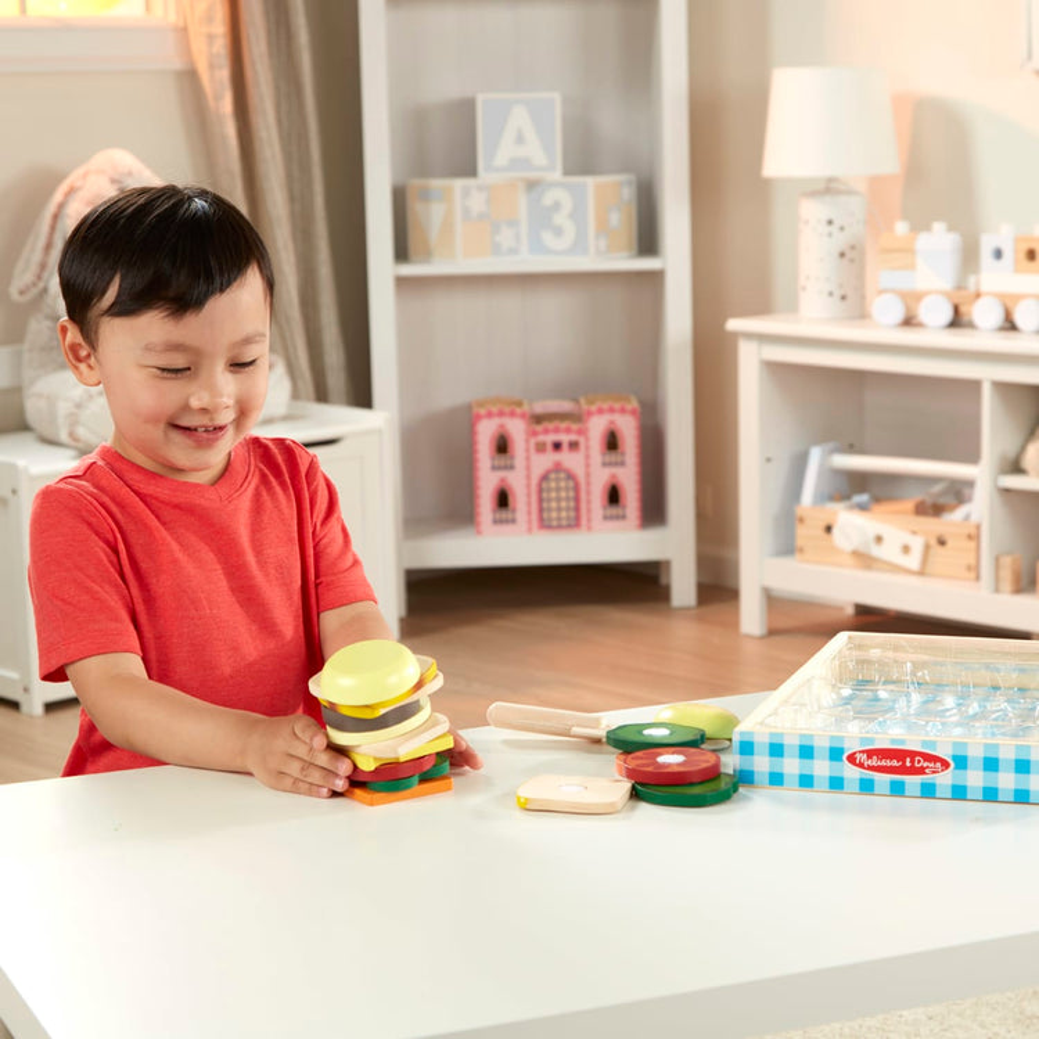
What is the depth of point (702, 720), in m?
3.514
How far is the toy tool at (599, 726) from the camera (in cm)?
353.9
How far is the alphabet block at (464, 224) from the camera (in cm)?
728.5
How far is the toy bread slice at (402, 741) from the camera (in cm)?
323.0
